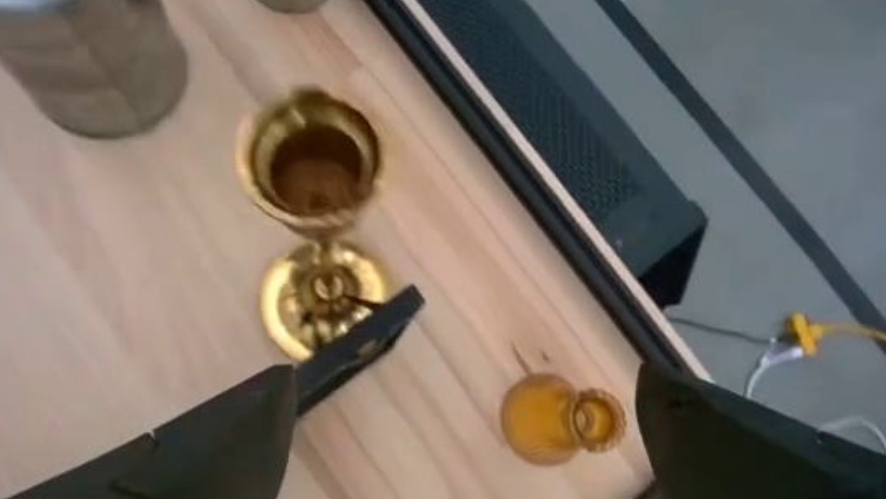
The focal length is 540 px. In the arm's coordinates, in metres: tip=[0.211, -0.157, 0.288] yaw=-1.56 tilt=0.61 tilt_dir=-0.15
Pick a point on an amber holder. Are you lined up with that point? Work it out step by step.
Amber holder: at (556, 419)
Where the gripper would land if it went straight down: (386, 415)
Gap right in the image ~ 0.110 m
Gap up in the image ~ -0.003 m
Image right, in the arm's axes = (cos(yaw), sin(yaw)) = (cos(-1.56), sin(-1.56)) = (0.011, -1.000)
Image up, in the arm's axes = (-sin(yaw), cos(yaw)) = (1.000, 0.011)
Move = gap right * image right + gap up * image up = 0.110 * (0.011, -1.000) + (-0.003) * (1.000, 0.011) = (-0.002, -0.110) m
Target = tip + move = (0.211, -0.157) + (-0.002, -0.110) = (0.209, -0.267) m
Length of the move = sqrt((-0.002)**2 + (-0.110)**2) = 0.110 m
Lined up (within 0.02 m)? 0.110 >= 0.02, so no
